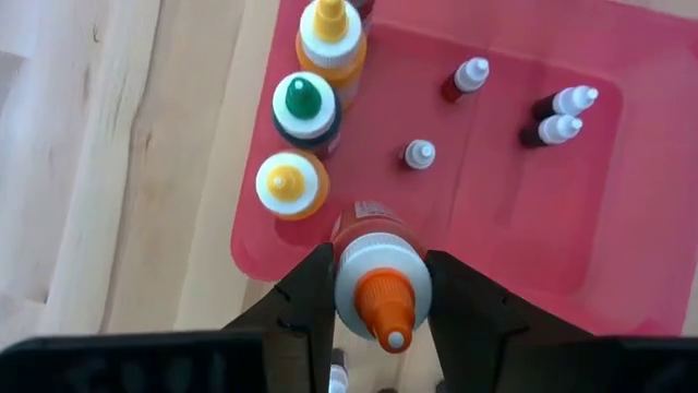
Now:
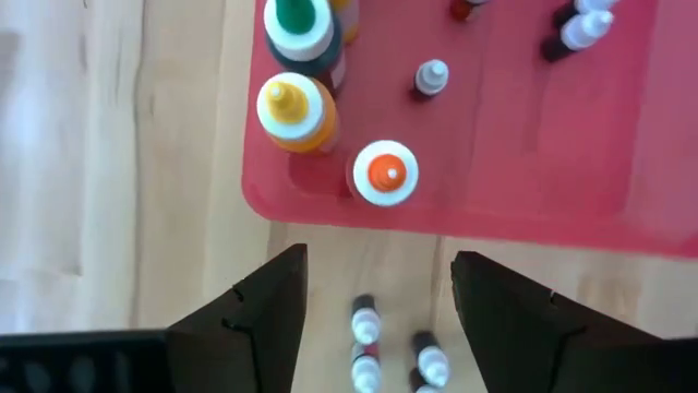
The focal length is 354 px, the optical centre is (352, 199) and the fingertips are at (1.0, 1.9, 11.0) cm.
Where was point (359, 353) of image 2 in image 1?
out of view
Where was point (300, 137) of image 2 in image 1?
[296, 212]
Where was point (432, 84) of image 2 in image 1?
[420, 162]
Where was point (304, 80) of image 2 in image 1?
[304, 161]
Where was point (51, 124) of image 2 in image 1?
[43, 146]
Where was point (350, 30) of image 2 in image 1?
[348, 102]
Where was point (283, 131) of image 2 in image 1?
[280, 207]
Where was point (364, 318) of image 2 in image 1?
[334, 376]
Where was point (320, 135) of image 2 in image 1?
[313, 207]
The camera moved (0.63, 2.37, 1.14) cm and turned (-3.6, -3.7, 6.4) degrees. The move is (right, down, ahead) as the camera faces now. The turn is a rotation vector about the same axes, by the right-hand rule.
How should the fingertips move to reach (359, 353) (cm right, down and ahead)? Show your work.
Same point in image 1: out of view, so can't triangulate
Depth ≈ 23.5 cm
Right of the camera = (x − centre x) × depth ÷ focal length = (359 − 352) × 23.5 ÷ 354 = 0.5 cm
Down from the camera = (y − centre y) × depth ÷ focal length = (353 − 199) × 23.5 ÷ 354 = 10.2 cm
Offset = (right, down, depth) − fingertips = (0.5, 10.2, 23.5) − (1.0, 1.9, 11.0) = (-0.5, 8.3, 12.5) cm
Would the fingertips close on that exact spot? no
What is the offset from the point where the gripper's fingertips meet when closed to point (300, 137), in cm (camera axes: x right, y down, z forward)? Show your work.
Same point in image 1: (296, 212)
Lens distortion: small
Corrected for the turn = (296, 212) rotated by (3.6, 3.7, -6.4) degrees = (320, 195)
Parallax in y = 195 − 137 = 58 px
Pixels from centre = 195 − 199 = -4 px
Depth = (focal length × move down − pixels from centre × move ahead) ÷ parallax = (354 × 2.37 − (-4) × 1.14) ÷ 58 = (838.98 − (-4.56)) ÷ 58 = 843.54 ÷ 58 = 14.5 cm
Right of the camera = (x − centre x) × depth ÷ focal length = (300 − 352) × 14.5 ÷ 354 = -2.1 cm
Down from the camera = (y − centre y) × depth ÷ focal length = (137 − 199) × 14.5 ÷ 354 = -2.5 cm
Offset = (right, down, depth) − fingertips = (-2.1, -2.5, 14.5) − (1.0, 1.9, 11.0) = (-3.1, -4.4, 3.5) cm
Would the fingertips close on that exact spot? no
